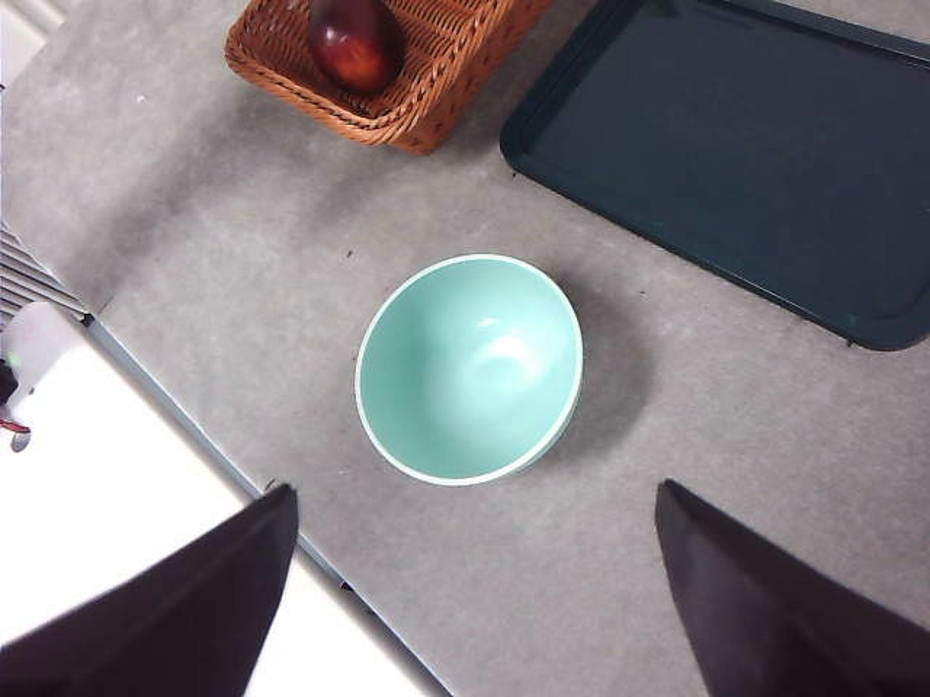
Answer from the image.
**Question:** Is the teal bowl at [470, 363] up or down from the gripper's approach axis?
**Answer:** down

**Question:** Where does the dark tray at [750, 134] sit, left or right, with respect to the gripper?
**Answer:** right

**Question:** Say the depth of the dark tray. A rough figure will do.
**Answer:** about 37 centimeters

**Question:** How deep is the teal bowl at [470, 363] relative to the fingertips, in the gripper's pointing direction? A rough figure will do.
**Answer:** about 25 centimeters

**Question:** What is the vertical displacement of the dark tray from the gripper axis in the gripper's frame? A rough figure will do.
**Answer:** 5 centimeters up

